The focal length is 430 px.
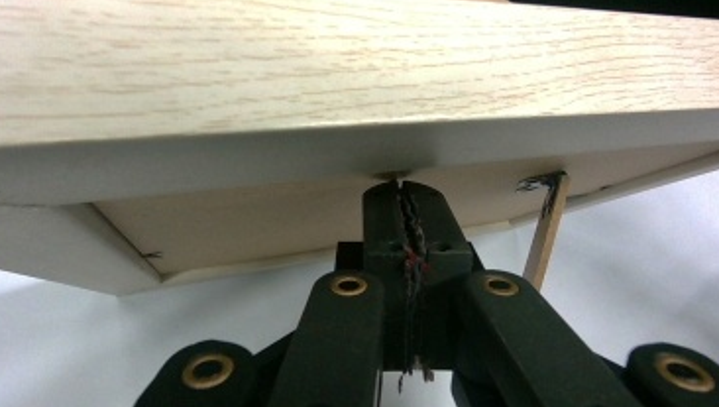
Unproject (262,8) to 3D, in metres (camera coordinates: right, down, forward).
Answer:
(-0.016, -0.032, 0.070)

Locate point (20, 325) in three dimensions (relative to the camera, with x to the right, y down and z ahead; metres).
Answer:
(-0.155, 0.056, 0.194)

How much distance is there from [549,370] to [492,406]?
0.018 meters

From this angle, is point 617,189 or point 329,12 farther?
point 617,189

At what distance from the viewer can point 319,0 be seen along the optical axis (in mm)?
74

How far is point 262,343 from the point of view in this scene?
21.5 cm

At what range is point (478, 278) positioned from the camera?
7.4cm

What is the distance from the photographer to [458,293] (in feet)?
0.242

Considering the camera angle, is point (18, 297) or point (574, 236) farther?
point (574, 236)

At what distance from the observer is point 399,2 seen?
3.15 inches

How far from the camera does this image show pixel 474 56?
0.080 metres

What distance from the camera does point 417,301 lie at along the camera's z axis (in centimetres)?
8.2

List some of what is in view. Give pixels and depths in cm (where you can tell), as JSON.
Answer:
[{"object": "board", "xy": [336, 58], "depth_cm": 7.1}, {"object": "thin wooden strip", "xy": [545, 229]}]

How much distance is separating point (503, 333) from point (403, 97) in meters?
0.040

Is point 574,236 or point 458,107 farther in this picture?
point 574,236

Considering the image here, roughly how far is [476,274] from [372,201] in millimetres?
35

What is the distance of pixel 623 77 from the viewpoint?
0.297 ft
